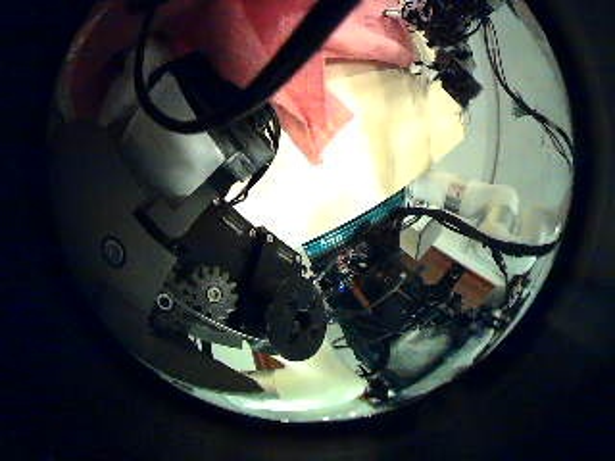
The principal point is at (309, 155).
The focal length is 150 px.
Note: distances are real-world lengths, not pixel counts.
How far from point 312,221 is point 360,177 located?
113 mm

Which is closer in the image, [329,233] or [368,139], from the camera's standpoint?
[368,139]

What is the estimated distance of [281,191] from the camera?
0.204 meters

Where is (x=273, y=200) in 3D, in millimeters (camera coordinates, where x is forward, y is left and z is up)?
(203, 52, -65)

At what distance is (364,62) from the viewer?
0.692 feet

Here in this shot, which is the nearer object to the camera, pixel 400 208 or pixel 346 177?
pixel 346 177

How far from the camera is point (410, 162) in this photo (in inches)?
11.54

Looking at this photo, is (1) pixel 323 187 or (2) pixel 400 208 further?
(2) pixel 400 208

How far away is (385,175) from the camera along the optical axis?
0.270 m

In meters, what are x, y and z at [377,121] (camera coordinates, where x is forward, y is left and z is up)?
(0.240, -0.120, 0.060)

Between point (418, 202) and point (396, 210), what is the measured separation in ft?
0.234

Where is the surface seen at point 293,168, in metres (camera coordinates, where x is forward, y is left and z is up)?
(0.204, 0.023, -0.017)

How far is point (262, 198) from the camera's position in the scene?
0.197 metres

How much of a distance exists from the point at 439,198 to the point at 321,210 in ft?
1.030

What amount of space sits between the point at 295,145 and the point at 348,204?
14.7 centimetres

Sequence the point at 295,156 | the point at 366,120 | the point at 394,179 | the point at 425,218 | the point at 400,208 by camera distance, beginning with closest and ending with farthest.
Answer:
the point at 295,156 → the point at 366,120 → the point at 394,179 → the point at 400,208 → the point at 425,218

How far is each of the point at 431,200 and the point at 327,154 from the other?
337 millimetres

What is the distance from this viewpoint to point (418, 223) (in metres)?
0.863

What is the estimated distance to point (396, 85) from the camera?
0.795 ft

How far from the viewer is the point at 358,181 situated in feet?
0.814

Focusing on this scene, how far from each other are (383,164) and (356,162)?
6.8cm

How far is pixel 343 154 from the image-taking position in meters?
0.227

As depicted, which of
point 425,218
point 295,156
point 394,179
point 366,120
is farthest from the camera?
point 425,218
